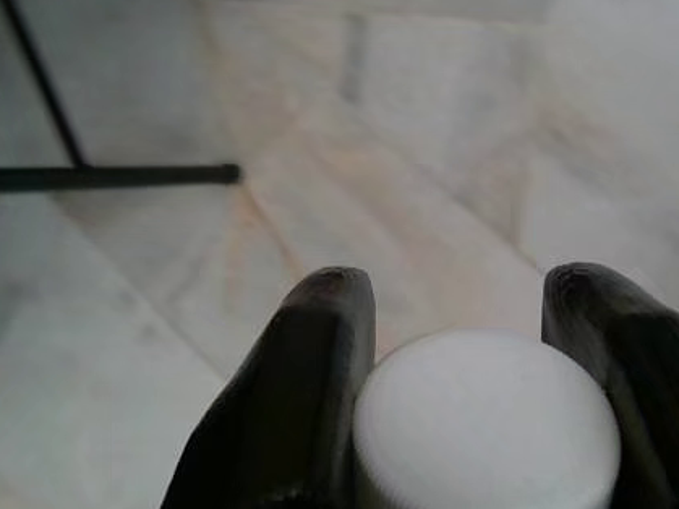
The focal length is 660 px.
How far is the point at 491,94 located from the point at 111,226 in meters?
0.463

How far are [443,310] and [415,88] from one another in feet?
0.707

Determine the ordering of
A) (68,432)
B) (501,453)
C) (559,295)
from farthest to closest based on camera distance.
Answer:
(68,432), (559,295), (501,453)

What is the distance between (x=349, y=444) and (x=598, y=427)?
2.6 centimetres

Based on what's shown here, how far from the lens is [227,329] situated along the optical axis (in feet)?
2.324

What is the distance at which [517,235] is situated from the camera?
0.595 m

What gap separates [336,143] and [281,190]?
0.076 metres

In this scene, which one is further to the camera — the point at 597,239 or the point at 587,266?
the point at 597,239

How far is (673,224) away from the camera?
550mm

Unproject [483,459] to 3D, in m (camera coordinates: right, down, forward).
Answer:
(0.014, 0.020, 0.064)

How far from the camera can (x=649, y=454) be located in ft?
0.193

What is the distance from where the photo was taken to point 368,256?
2.116ft

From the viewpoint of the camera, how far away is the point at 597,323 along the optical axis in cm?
7.5

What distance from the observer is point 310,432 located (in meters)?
0.062

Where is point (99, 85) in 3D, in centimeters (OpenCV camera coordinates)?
(-28.8, -20.6, 82.8)

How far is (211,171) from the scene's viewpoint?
0.684m

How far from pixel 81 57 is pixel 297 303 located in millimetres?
864

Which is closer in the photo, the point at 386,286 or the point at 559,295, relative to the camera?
the point at 559,295

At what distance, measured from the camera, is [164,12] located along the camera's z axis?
0.788 meters

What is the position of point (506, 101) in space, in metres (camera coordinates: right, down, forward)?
(0.156, -0.143, 0.600)

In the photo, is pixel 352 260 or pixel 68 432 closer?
pixel 352 260

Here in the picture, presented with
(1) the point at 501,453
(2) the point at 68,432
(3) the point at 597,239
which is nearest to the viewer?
(1) the point at 501,453

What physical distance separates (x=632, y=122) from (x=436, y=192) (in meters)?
0.189
